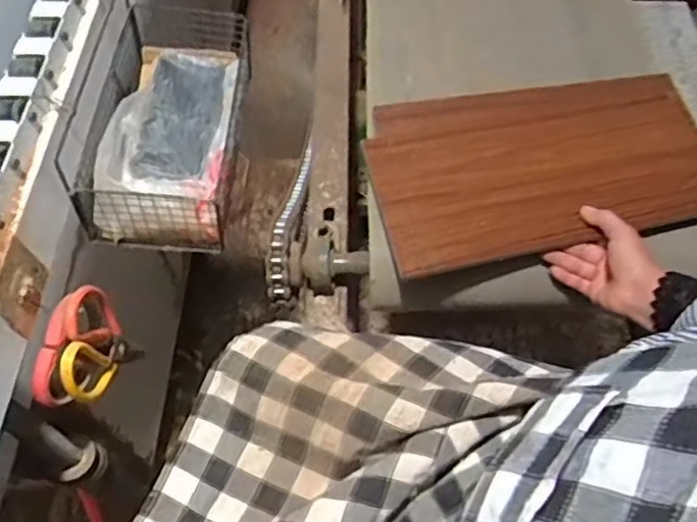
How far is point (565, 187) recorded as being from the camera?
2.399 ft

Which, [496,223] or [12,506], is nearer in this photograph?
[496,223]

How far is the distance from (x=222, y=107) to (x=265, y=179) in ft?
3.16

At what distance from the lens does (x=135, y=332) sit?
4.110 ft

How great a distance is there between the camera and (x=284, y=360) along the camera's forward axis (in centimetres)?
58.6

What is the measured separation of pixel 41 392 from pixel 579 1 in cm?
97.8

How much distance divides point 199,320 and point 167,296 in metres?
0.22

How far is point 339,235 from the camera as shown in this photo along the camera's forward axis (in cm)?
82.8

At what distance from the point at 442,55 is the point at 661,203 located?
1.276 feet

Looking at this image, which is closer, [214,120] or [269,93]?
[214,120]

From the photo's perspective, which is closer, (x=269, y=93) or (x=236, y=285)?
(x=236, y=285)

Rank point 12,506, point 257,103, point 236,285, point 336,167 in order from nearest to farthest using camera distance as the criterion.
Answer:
point 336,167 → point 12,506 → point 236,285 → point 257,103

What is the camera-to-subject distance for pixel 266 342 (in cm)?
60.1

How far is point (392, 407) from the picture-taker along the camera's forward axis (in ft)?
1.77

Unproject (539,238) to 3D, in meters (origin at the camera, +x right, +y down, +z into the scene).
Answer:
(0.207, -0.025, 0.697)

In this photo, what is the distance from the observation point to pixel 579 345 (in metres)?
1.40

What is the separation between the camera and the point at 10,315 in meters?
0.51

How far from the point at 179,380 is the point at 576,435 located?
1177 millimetres

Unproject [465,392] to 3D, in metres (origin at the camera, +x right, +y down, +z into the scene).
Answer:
(0.099, 0.110, 0.544)

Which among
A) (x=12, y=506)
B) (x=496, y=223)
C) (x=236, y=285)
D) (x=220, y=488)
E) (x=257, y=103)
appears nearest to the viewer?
(x=220, y=488)

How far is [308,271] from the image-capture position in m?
0.78

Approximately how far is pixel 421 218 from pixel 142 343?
756 millimetres

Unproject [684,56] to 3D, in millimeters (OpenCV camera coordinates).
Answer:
(1132, -690, 2125)
